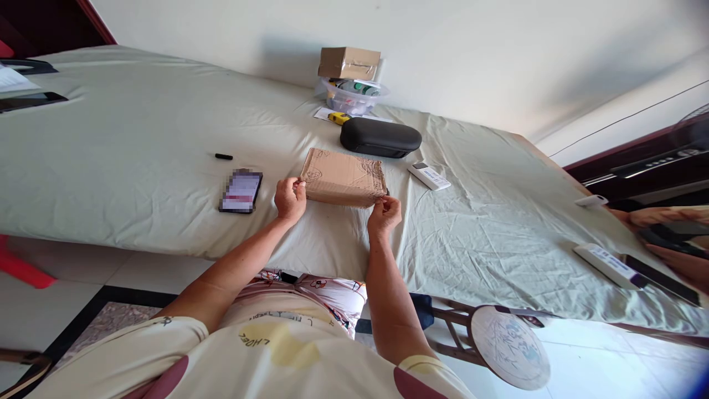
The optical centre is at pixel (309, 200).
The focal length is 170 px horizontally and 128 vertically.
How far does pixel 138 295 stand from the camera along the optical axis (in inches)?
26.94

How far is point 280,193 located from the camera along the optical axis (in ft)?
1.238

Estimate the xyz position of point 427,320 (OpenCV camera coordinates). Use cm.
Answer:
(48.4, 65.5, 71.9)

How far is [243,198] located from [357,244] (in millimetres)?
326

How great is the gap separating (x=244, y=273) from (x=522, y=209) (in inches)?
36.90

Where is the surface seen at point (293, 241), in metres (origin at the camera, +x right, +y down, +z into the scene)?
(-0.040, 0.125, 0.407)

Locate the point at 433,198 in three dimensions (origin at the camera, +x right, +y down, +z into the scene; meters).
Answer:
(0.400, -0.009, 0.566)

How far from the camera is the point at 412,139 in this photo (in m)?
0.613

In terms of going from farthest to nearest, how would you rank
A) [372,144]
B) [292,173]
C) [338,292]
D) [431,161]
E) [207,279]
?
1. [431,161]
2. [372,144]
3. [292,173]
4. [338,292]
5. [207,279]

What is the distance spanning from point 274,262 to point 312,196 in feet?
0.732

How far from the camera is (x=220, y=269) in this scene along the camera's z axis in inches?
12.03

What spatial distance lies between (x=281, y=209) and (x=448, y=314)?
36.19 inches

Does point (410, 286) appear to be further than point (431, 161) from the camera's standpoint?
No

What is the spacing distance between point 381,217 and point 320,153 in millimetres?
257

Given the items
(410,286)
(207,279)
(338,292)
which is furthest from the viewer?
(338,292)

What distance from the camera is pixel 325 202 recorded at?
0.481 m

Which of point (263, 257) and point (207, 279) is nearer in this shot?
point (207, 279)

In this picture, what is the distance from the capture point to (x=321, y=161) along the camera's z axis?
16.96 inches

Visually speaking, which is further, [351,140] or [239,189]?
[351,140]

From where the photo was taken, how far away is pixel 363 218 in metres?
0.474

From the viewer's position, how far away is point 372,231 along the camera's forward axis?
1.281 ft

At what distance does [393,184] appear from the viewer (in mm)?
581

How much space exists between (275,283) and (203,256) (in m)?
0.191
